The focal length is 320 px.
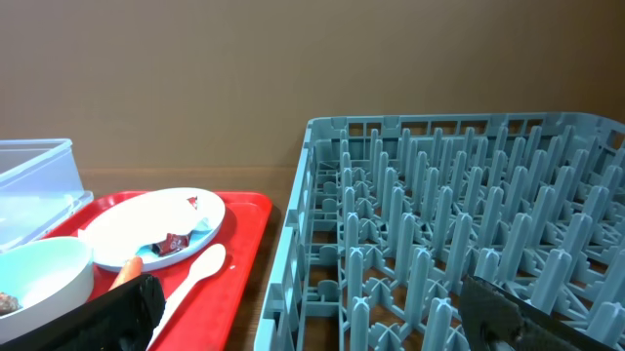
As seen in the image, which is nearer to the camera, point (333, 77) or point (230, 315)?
point (230, 315)

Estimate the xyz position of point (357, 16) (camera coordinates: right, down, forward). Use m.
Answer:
(0.079, -0.257, 0.510)

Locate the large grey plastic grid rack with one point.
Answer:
(450, 234)

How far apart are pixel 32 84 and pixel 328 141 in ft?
1.864

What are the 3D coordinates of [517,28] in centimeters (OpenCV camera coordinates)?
(33.5, -23.6, 50.6)

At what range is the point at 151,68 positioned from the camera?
1.857 feet

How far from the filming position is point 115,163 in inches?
25.98

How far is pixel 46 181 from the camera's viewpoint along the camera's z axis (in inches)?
18.31

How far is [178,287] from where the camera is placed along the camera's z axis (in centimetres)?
34.6

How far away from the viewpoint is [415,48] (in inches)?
20.74

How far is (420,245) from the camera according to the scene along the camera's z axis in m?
0.378

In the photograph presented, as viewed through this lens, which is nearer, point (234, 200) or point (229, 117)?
point (234, 200)

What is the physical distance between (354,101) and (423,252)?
37.7cm

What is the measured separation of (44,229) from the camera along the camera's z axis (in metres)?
0.458

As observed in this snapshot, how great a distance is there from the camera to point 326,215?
1.445 feet

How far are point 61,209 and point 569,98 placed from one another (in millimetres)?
874

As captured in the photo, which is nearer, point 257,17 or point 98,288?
point 98,288

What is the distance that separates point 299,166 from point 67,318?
1.071 ft
